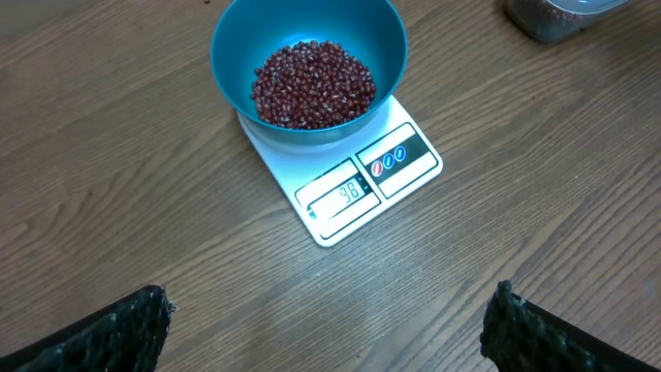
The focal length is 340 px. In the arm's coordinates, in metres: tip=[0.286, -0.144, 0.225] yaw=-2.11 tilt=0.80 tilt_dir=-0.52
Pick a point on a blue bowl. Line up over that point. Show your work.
Blue bowl: at (262, 25)
Where the gripper would land: (333, 306)
Offset right in the picture ≈ -0.071 m
Offset up in the picture ≈ 0.257 m
Picture right, in the arm's axes = (cos(yaw), sin(yaw)) = (cos(-2.11), sin(-2.11)) = (-0.513, -0.858)
Picture up, in the arm's axes = (-sin(yaw), cos(yaw)) = (0.858, -0.513)
Move = offset right · picture right + offset up · picture up = -0.071 · (-0.513, -0.858) + 0.257 · (0.858, -0.513) = (0.257, -0.071) m
New position = tip + move = (0.286, -0.144) + (0.257, -0.071) = (0.543, -0.215) m
Distance to move = √(0.257² + (-0.071)²) = 0.267 m
Lined up before the move (within 0.02 m)? 0.267 ≥ 0.02, so no
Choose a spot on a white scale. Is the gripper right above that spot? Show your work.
White scale: at (345, 179)
Where the gripper would land: (333, 306)
Offset right in the picture ≈ 0.011 m
Offset up in the picture ≈ 0.120 m
Picture right, in the arm's axes = (cos(yaw), sin(yaw)) = (cos(-2.11), sin(-2.11)) = (-0.513, -0.858)
Picture up, in the arm's axes = (-sin(yaw), cos(yaw)) = (0.858, -0.513)
Move = offset right · picture right + offset up · picture up = 0.011 · (-0.513, -0.858) + 0.120 · (0.858, -0.513) = (0.097, -0.071) m
New position = tip + move = (0.286, -0.144) + (0.097, -0.071) = (0.383, -0.215) m
Distance to move = √(0.097² + (-0.071)²) = 0.120 m
Lined up (within 0.02 m)? 0.120 ≥ 0.02, so no
